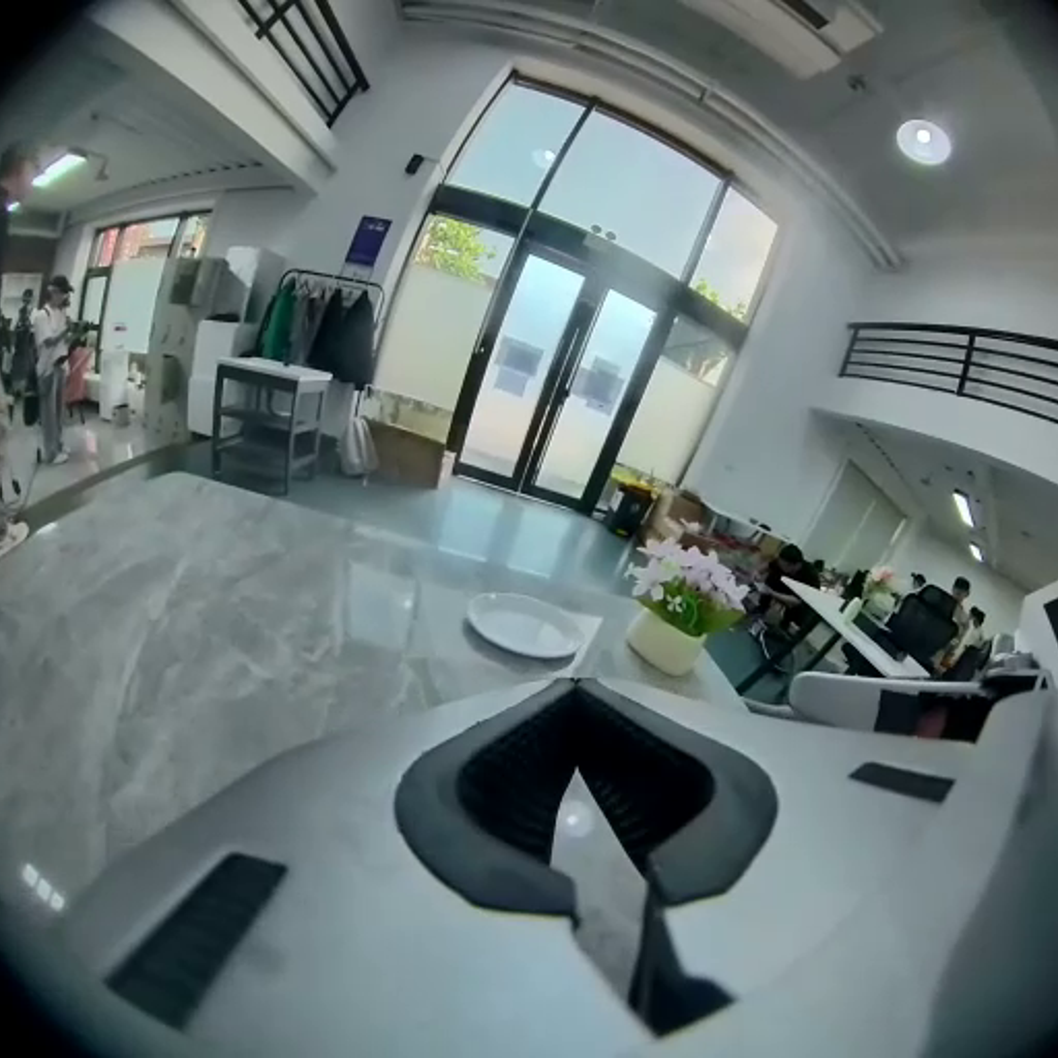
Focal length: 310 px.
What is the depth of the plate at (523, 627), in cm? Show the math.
Actual size: about 17.6 cm
Opposite edges: (470, 607), (580, 644)
Size in pixels = sqrt((580 - 470)^2 + (644 - 607)^2) = 116 px
Distance from the camera = focal length * actual size / size in pixels = 310 * 17.6 / 116 = 47.0 cm
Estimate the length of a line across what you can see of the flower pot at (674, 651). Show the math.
Actual size: about 11.8 cm
Opposite edges: (629, 628), (694, 660)
Size in pixels = sqrt((694 - 629)^2 + (660 - 628)^2) = 72 px
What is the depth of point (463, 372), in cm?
269.1
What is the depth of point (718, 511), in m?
2.98
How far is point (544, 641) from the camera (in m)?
0.45
